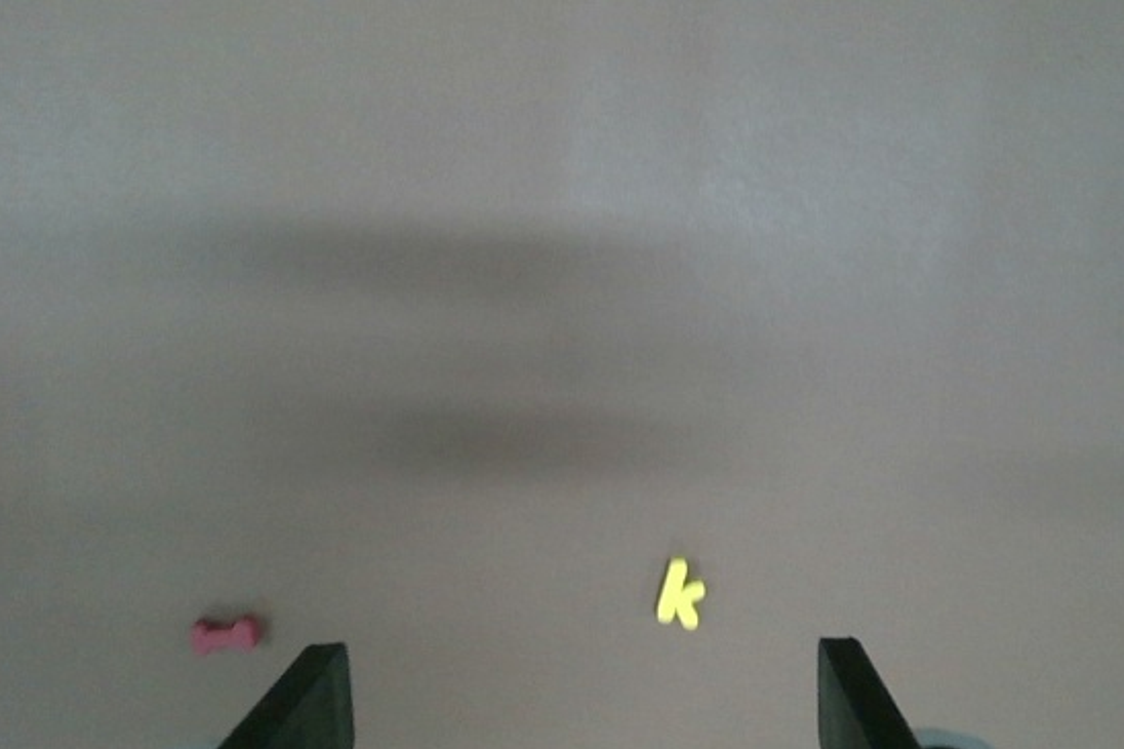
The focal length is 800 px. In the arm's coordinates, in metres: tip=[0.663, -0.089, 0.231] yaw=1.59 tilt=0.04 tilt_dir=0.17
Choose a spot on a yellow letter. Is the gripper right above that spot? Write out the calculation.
Yellow letter: pixel (679, 594)
Spot straight below the gripper: (609, 411)
Offset right in the image ≈ 0.034 m
Offset up in the image ≈ -0.095 m
Image right, in the arm's axes = (cos(yaw), sin(yaw)) = (cos(1.59), sin(1.59)) = (-0.019, 1.000)
Image up, in the arm's axes = (-sin(yaw), cos(yaw)) = (-1.000, -0.019)
Move = offset right * image right + offset up * image up = 0.034 * (-0.019, 1.000) + (-0.095) * (-1.000, -0.019) = (0.094, 0.036) m
Goal = tip + move = (0.663, -0.089) + (0.094, 0.036) = (0.757, -0.053) m
Length of the move = sqrt(0.094^2 + 0.036^2) = 0.101 m
Lined up (within 0.02 m)? 0.101 >= 0.02, so no
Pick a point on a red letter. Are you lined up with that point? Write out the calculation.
Red letter: pixel (226, 637)
Spot straight below the gripper: (609, 411)
Offset right in the image ≈ -0.198 m
Offset up in the image ≈ -0.112 m
Image right, in the arm's axes = (cos(yaw), sin(yaw)) = (cos(1.59), sin(1.59)) = (-0.019, 1.000)
Image up, in the arm's axes = (-sin(yaw), cos(yaw)) = (-1.000, -0.019)
Move = offset right * image right + offset up * image up = -0.198 * (-0.019, 1.000) + (-0.112) * (-1.000, -0.019) = (0.116, -0.196) m
Goal = tip + move = (0.663, -0.089) + (0.116, -0.196) = (0.779, -0.285) m
Length of the move = sqrt(0.116^2 + (-0.196)^2) = 0.228 m
Lined up (within 0.02 m)? 0.228 >= 0.02, so no
